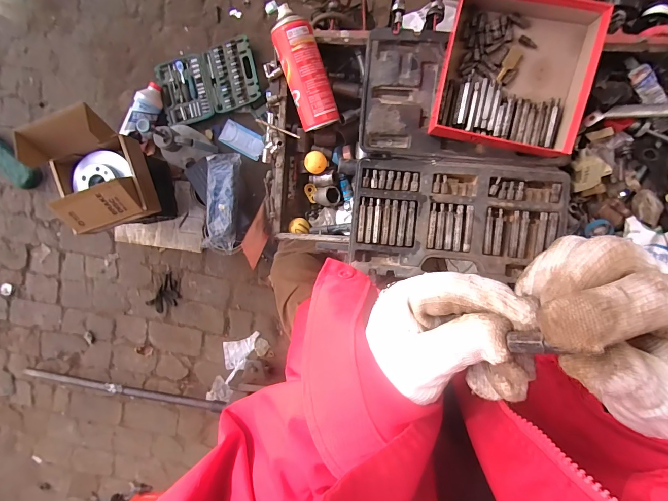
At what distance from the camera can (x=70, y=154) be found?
1152mm

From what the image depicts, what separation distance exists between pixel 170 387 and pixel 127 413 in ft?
0.623

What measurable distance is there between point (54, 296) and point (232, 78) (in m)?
1.157

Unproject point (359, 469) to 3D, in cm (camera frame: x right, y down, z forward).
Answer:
(1.3, 10.9, 16.9)

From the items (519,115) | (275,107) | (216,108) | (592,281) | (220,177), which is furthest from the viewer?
(216,108)

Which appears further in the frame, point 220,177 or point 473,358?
point 220,177

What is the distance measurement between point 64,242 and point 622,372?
1.791m

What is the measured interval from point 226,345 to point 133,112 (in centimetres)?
94.0

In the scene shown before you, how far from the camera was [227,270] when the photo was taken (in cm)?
133.9

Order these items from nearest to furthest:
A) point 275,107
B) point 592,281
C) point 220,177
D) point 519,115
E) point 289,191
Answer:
1. point 592,281
2. point 519,115
3. point 275,107
4. point 289,191
5. point 220,177

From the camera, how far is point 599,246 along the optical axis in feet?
0.528

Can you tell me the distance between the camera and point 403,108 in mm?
549

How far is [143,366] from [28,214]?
79.6 centimetres

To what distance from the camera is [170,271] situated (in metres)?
1.372

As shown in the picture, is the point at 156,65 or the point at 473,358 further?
the point at 156,65

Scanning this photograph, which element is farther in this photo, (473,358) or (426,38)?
(426,38)

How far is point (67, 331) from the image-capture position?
1.395m

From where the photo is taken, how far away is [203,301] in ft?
4.472

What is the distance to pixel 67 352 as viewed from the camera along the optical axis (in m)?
1.384

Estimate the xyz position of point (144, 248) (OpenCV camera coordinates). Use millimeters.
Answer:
(-762, -9, 1369)

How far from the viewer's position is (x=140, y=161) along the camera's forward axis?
1.109 metres

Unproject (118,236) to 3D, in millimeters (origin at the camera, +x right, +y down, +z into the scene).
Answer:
(-870, -58, 1376)

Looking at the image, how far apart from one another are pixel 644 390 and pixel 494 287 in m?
0.072
